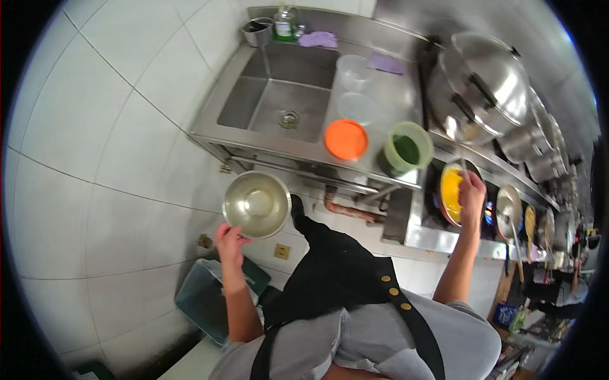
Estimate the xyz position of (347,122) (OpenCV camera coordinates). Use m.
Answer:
(0.144, -0.214, 0.646)

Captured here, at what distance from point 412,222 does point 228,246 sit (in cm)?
64.3

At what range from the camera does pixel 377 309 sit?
21.9cm

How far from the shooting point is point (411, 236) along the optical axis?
25.92 inches

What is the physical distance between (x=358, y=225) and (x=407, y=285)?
639 millimetres

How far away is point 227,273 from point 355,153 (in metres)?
0.53

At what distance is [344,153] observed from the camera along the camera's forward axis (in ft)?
2.14

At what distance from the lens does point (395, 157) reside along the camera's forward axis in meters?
0.50

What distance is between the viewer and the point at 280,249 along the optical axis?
134.2 cm

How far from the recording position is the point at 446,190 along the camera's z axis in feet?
2.00

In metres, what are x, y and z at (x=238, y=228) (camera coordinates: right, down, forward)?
(-0.167, 0.108, 0.461)

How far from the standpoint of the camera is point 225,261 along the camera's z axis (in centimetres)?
39.8

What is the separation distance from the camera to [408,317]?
182mm

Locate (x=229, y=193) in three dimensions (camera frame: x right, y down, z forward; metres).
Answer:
(-0.190, 0.021, 0.466)

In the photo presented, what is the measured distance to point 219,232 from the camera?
0.45 m
